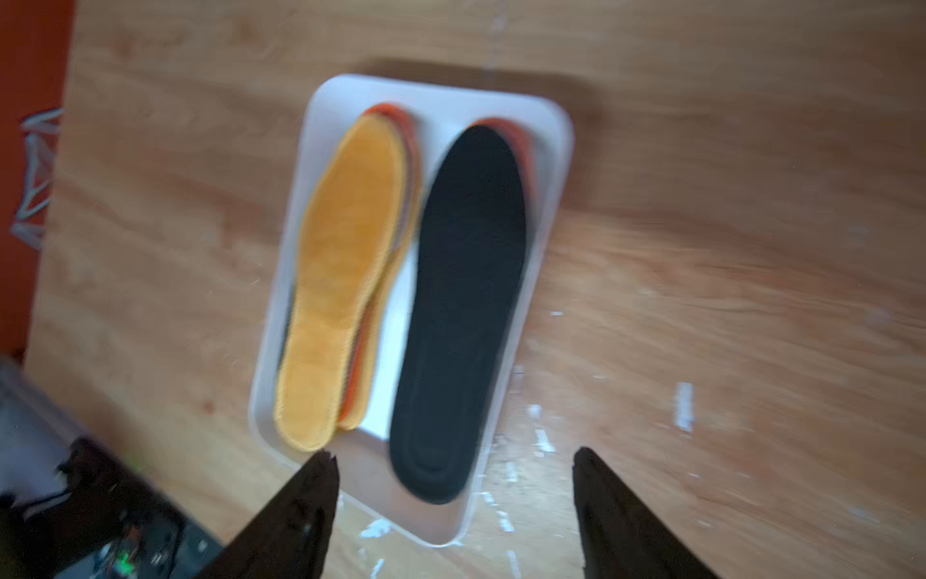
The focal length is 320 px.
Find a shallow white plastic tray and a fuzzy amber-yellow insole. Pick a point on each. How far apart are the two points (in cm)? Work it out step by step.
Shallow white plastic tray: pixel (445, 109), depth ≈ 22.9 cm
Fuzzy amber-yellow insole: pixel (355, 208), depth ≈ 23.9 cm
Difference across the image ≈ 9.1 cm
Depth difference = 23.9 − 22.9 = 1.0 cm
Total distance = √(difference across the image² + depth difference²) = √(9.1² + 1.0²) = 9.2 cm
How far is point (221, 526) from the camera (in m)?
0.330
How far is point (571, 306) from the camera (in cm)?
22.3
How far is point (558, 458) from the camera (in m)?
0.227
